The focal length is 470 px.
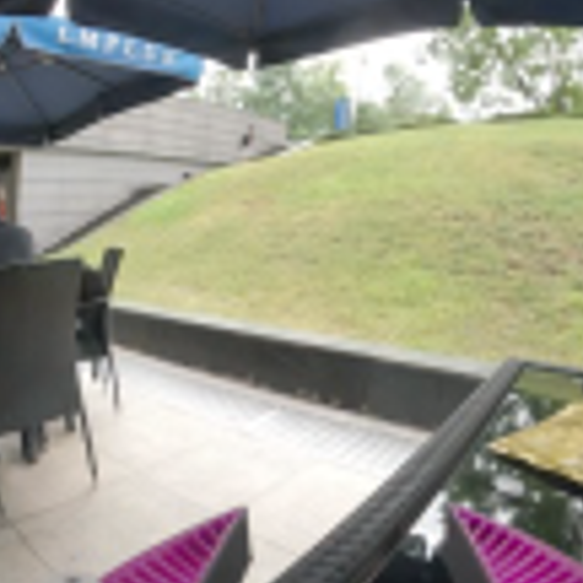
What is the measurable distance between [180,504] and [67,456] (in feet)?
2.08

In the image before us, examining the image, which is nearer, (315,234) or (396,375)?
(396,375)

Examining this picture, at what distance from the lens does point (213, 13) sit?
212.1 cm

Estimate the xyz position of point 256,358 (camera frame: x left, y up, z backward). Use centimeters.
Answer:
(20.6, -38.5, -271.6)

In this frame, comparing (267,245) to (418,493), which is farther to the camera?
(267,245)

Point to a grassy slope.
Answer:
(488, 224)

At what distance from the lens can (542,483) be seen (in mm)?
389

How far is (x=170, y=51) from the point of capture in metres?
2.29

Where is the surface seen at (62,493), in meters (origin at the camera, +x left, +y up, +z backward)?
(0.851, -0.706, -1.450)

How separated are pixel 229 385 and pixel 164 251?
3.19 m

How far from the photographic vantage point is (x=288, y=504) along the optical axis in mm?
1495

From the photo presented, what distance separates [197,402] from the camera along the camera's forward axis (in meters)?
2.52

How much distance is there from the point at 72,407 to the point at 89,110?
8.807 ft

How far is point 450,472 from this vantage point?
43.3cm

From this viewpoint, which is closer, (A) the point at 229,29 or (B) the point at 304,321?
(A) the point at 229,29

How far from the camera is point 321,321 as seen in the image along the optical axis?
11.548 feet

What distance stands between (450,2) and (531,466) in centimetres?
197.3

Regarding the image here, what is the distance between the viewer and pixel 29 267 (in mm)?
1269
